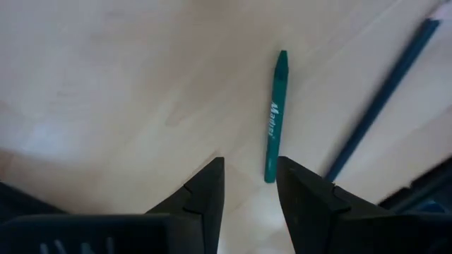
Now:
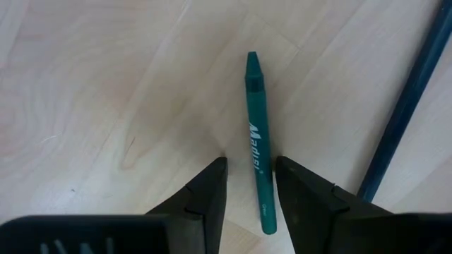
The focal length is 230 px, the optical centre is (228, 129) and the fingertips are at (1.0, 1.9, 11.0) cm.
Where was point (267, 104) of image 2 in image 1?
[287, 88]
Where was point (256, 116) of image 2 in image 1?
[277, 97]
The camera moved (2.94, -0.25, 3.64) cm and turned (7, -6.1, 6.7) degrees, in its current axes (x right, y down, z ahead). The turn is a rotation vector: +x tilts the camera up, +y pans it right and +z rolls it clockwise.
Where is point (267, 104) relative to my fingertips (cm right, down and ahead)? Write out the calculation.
Same point in image 1: (287, 88)
Lens distortion: small
Corrected for the turn = (287, 88) rotated by (-7, 6.1, -6.7) degrees = (309, 107)
Shift in x = 309 − 267 = 42 px
Pixels from centre = 309 − 228 = 81 px
Depth = (focal length × move right − pixels from centre × move ahead) ÷ shift = (230 × 2.94 − 81 × 3.64) ÷ 42 = (676.2 − 294.84) ÷ 42 = 381.36 ÷ 42 = 9.1 cm
Right of the camera = (x − centre x) × depth ÷ focal length = (267 − 228) × 9.1 ÷ 230 = 1.5 cm
Down from the camera = (y − centre y) × depth ÷ focal length = (104 − 129) × 9.1 ÷ 230 = -1.0 cm
Offset = (right, down, depth) − fingertips = (1.5, -1.0, 9.1) − (1.0, 1.9, 11.0) = (0.5, -2.9, -1.9) cm
Between the fingers? no
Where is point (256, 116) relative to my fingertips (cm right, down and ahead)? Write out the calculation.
Same point in image 1: (277, 97)
Lens distortion: small
Corrected for the turn = (277, 97) rotated by (-7, 6.1, -6.7) degrees = (300, 118)
Shift in x = 300 − 256 = 44 px
Pixels from centre = 300 − 228 = 72 px
Depth = (focal length × move right − pixels from centre × move ahead) ÷ shift = (230 × 2.94 − 72 × 3.64) ÷ 44 = (676.2 − 262.08) ÷ 44 = 414.12 ÷ 44 = 9.4 cm
Right of the camera = (x − centre x) × depth ÷ focal length = (256 − 228) × 9.4 ÷ 230 = 1.1 cm
Down from the camera = (y − centre y) × depth ÷ focal length = (116 − 129) × 9.4 ÷ 230 = -0.5 cm
Offset = (right, down, depth) − fingertips = (1.1, -0.5, 9.4) − (1.0, 1.9, 11.0) = (0.1, -2.4, -1.6) cm
Between the fingers? no
